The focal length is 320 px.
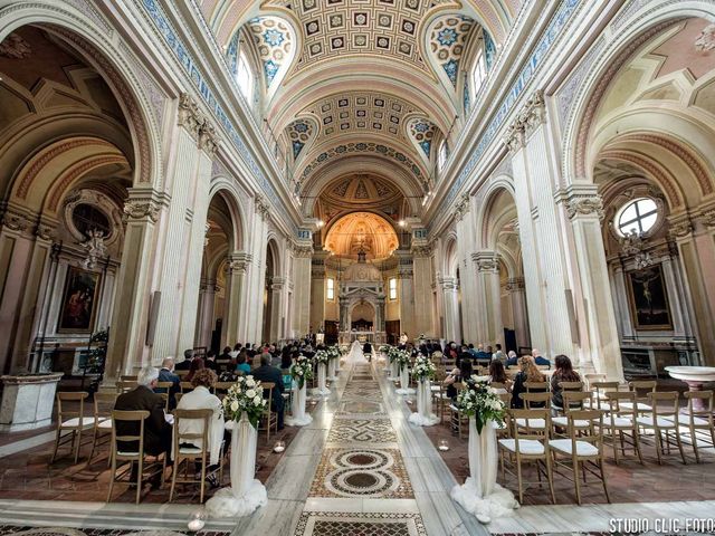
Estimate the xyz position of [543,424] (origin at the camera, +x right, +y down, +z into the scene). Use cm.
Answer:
(241, 204, 412)

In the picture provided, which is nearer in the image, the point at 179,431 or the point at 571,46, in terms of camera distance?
the point at 179,431

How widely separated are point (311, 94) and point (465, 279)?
36.7 feet

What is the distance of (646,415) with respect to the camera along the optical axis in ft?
16.4

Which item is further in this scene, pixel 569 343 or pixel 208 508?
pixel 569 343

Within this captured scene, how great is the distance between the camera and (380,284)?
91.8 ft

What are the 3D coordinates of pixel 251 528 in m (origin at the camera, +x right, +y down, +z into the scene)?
(-0.91, 2.24, 2.73)

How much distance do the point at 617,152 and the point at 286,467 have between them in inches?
487

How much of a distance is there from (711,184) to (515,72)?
21.7 ft

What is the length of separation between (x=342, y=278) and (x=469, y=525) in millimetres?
26967

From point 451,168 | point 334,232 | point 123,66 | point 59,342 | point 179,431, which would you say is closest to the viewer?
point 179,431

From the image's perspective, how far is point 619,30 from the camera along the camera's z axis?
541 cm

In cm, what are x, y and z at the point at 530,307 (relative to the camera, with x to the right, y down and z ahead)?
(436, 100, 803)

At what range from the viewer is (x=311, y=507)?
10.0 feet

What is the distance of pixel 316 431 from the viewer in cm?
543

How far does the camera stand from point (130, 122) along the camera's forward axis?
6445 mm

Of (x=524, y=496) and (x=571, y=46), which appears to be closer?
(x=524, y=496)

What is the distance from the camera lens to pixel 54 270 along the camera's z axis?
34.5ft

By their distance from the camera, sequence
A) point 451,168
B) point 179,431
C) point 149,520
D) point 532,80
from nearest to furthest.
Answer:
point 149,520, point 179,431, point 532,80, point 451,168

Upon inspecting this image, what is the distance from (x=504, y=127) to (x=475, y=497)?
941 cm

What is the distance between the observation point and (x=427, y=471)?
12.6 feet

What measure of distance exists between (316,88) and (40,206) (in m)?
11.4

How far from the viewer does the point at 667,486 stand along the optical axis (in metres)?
3.41
